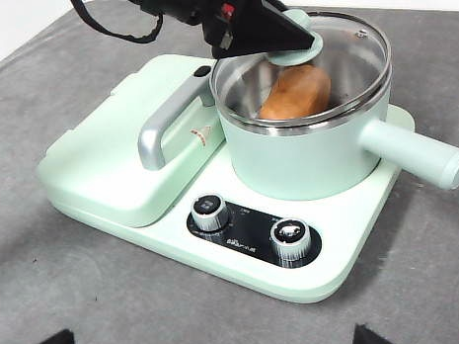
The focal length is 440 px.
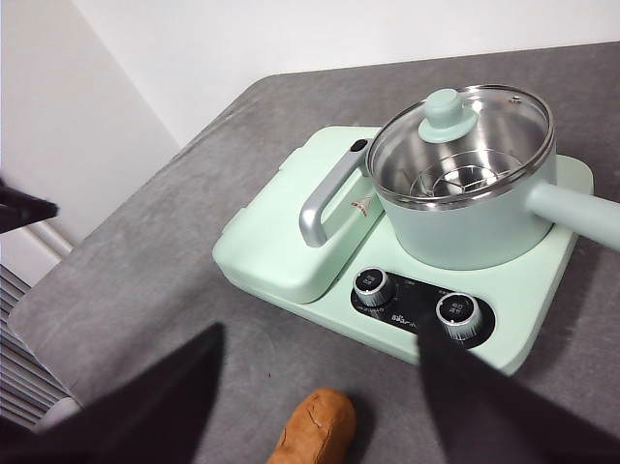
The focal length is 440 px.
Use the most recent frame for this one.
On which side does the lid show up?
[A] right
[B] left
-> A
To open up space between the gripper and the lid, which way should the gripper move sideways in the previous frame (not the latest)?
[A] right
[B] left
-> B
